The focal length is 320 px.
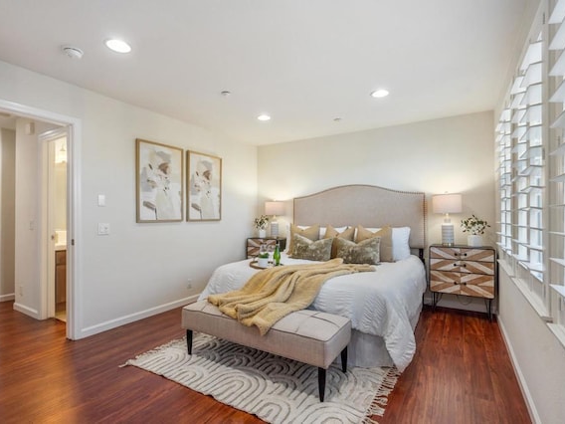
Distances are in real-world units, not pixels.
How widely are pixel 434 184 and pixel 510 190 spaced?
62.7 inches

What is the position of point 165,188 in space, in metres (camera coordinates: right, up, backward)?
(-1.45, 0.29, -3.95)

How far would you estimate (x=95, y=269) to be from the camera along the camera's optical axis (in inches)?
127

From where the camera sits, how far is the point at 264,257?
10.7 ft

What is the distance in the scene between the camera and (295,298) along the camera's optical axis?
2.59m

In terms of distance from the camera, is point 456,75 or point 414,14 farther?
point 456,75

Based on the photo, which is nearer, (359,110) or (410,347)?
(410,347)

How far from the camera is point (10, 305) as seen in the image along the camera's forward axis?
4.21 metres

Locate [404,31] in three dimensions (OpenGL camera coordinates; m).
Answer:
(0.82, 1.22, -2.20)

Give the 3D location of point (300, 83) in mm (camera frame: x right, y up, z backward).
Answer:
(171, 1203, -3010)

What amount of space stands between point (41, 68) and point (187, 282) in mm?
2785

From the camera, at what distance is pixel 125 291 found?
3.51 metres

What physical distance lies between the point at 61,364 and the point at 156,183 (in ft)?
6.72

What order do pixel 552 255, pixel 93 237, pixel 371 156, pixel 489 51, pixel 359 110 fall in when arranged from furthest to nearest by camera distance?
1. pixel 371 156
2. pixel 359 110
3. pixel 93 237
4. pixel 489 51
5. pixel 552 255

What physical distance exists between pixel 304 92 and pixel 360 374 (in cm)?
257

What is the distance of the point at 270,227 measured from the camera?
213 inches

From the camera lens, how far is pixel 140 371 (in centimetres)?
243

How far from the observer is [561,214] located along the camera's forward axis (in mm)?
1434

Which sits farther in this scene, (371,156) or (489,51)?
(371,156)

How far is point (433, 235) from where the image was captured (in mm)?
4224

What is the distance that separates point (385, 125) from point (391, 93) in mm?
1259

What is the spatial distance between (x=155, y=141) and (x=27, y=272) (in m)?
2.22

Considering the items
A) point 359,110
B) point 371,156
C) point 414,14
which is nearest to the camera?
point 414,14
